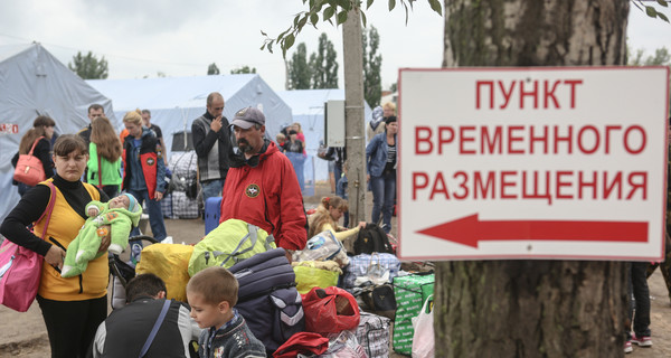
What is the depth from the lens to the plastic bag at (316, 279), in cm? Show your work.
Edge pixels: (295, 281), (339, 274)
Actual size across the view ≈ 36.2 cm
Apparent size = √((339 - 295)² + (281 - 274)²) = 45 px
Focal length ≈ 590 px
Depth = focal length · actual size / apparent size = 590 · 36.2 / 45 = 474.6 cm
